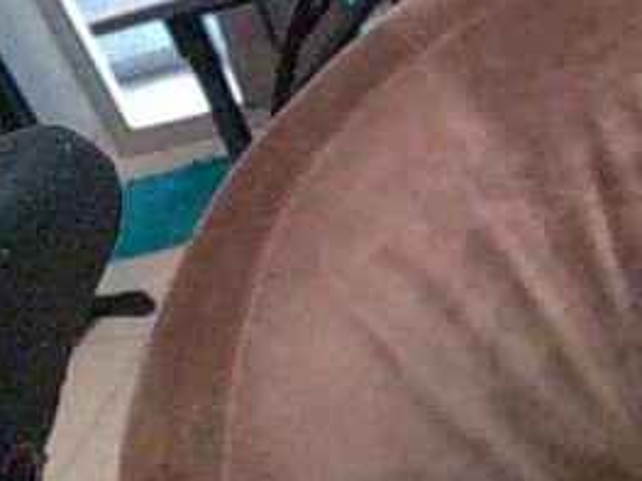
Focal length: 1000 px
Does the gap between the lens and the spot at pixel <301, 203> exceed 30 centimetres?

yes

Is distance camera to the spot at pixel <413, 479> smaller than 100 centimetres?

yes

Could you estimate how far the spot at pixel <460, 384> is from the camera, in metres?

0.594 metres

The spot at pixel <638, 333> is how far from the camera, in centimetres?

61.0 centimetres

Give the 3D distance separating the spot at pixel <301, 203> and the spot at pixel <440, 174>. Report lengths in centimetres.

8.6 centimetres

